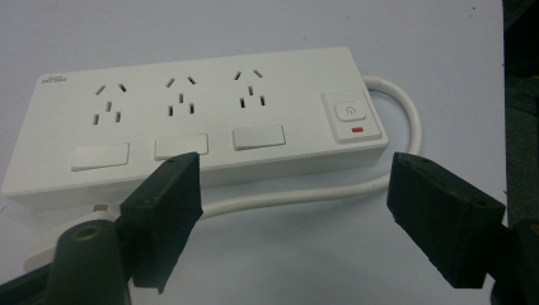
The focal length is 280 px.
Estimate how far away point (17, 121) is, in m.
0.192
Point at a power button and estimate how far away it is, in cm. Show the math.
Position in the image: (348, 109)
Edges: (336, 111), (364, 111)
Size in pixels = 364 − 336 = 28 px
Physical size ≈ 1.7 cm
Depth = focal length × physical size ÷ size in pixels = 280 × 1.7 ÷ 28 = 17.0 cm
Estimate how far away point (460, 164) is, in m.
0.186
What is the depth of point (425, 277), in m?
0.150
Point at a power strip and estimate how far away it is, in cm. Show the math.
Position in the image: (272, 112)
Edges: (17, 144), (374, 108)
Size in pixels = √((374 − 17)² + (144 − 108)²) = 359 px
Physical size ≈ 21.1 cm
Depth = focal length × physical size ÷ size in pixels = 280 × 21.1 ÷ 359 = 16.5 cm
